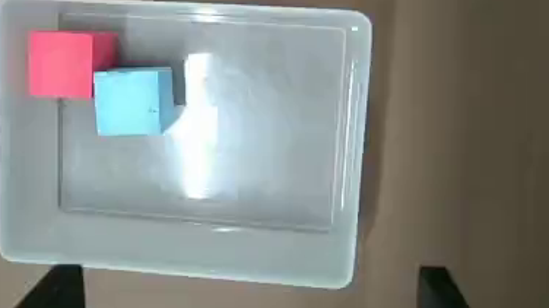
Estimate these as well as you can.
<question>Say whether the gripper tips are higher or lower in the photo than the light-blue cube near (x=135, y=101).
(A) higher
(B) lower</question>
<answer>B</answer>
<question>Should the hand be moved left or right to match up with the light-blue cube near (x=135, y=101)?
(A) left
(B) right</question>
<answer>A</answer>
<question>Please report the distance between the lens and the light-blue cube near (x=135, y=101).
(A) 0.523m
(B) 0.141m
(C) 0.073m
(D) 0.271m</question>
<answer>A</answer>
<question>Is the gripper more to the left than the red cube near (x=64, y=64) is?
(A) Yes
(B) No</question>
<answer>B</answer>
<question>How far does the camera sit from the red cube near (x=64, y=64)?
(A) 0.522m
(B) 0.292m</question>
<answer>A</answer>
